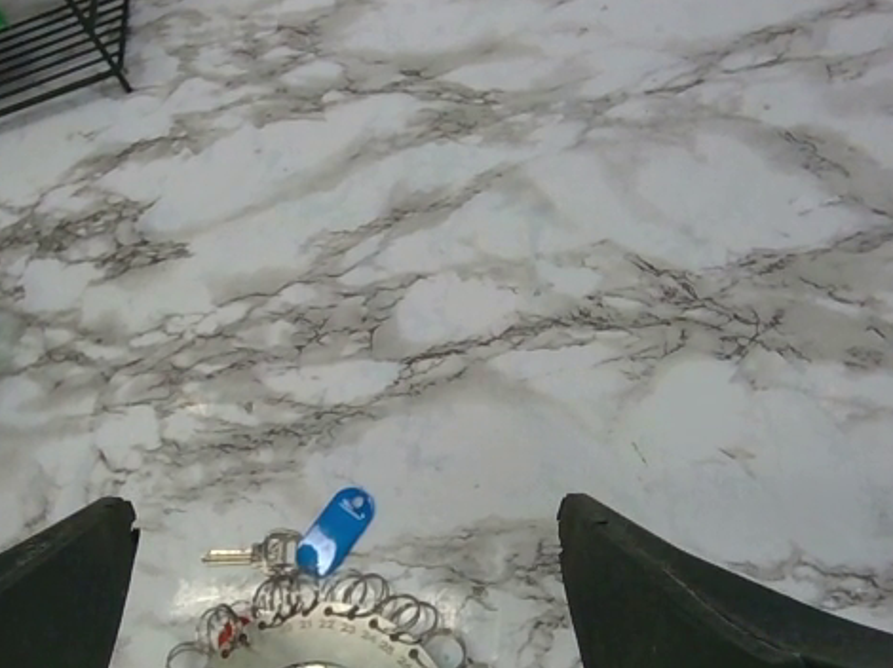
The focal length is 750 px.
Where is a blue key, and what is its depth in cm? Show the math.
Position in the image: (342, 522)
Opposite edges: (307, 573), (364, 490)
Apparent size = √((364 − 307)² + (573 − 490)²) = 101 px
Physical size ≈ 4.9 cm
Distance from the camera = focal length × physical size ÷ apparent size = 750 × 4.9 ÷ 101 = 36.4 cm
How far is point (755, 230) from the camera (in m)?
0.37
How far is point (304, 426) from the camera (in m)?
0.40
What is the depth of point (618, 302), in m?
0.37
